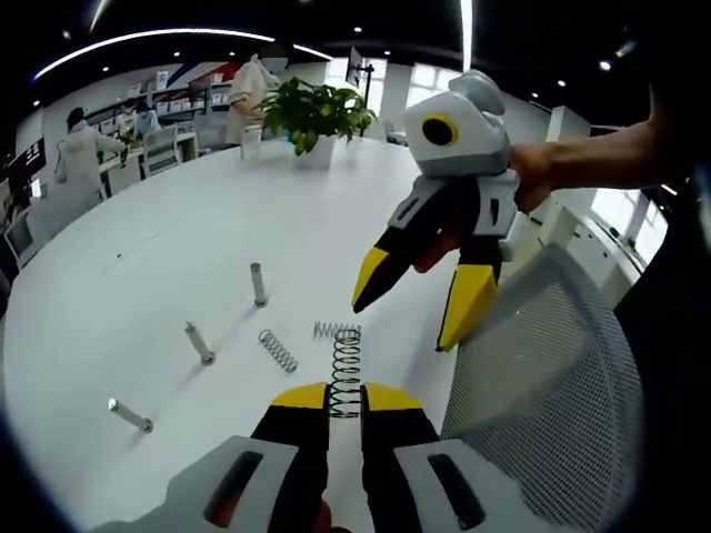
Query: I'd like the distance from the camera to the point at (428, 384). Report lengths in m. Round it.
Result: 0.22 meters
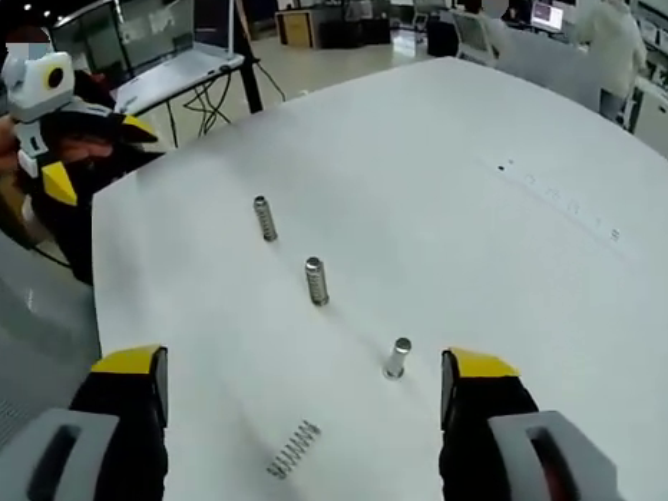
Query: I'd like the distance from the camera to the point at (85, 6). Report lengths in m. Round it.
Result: 2.67 meters
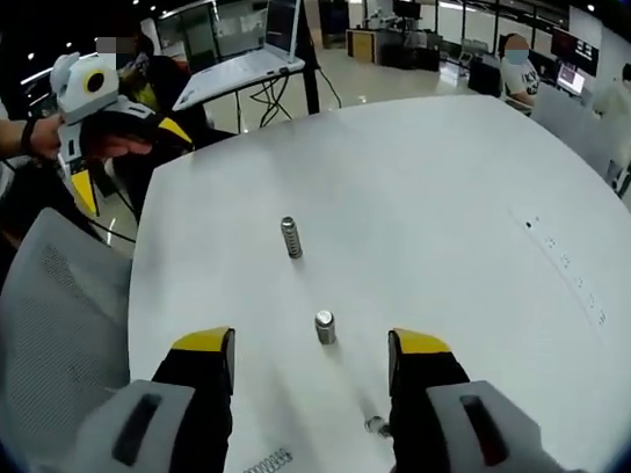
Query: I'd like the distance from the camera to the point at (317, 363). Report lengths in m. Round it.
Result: 0.21 meters
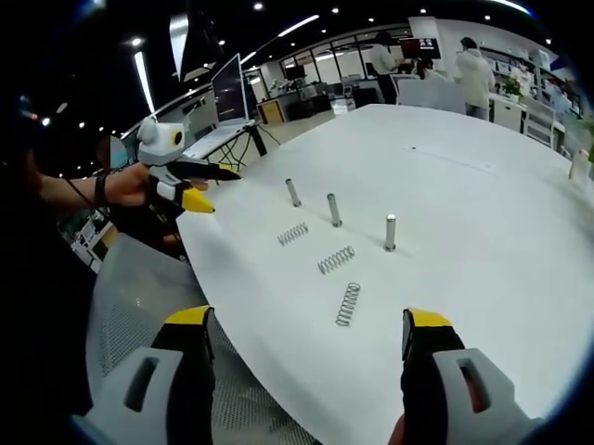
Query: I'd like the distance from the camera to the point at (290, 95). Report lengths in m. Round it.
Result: 4.29 meters
